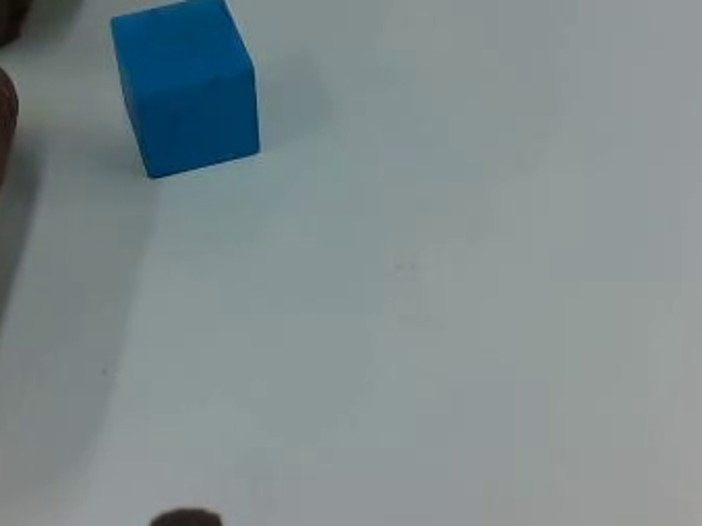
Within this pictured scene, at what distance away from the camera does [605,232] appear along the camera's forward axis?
503 millimetres

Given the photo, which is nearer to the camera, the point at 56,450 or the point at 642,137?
the point at 56,450

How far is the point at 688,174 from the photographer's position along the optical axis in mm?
523

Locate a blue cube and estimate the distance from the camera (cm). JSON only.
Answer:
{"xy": [183, 85], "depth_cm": 48.7}

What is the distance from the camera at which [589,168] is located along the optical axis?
0.525 meters

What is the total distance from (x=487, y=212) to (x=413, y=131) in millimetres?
54

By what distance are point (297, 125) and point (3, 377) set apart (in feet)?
0.551

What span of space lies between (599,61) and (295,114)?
13.8cm

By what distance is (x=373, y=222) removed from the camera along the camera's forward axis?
506 mm

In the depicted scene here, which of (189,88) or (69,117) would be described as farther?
(69,117)

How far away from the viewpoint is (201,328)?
18.59 inches

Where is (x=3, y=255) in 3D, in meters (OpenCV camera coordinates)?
(-0.138, -0.003, 0.494)

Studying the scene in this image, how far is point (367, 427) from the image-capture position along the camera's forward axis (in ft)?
1.460

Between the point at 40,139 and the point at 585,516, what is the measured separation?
0.273m

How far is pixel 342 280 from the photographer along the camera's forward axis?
0.487 meters

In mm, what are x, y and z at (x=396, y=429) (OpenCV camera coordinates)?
(16, 59, 445)

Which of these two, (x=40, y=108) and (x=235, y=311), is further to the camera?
(x=40, y=108)

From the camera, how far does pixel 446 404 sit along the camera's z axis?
45.2 centimetres
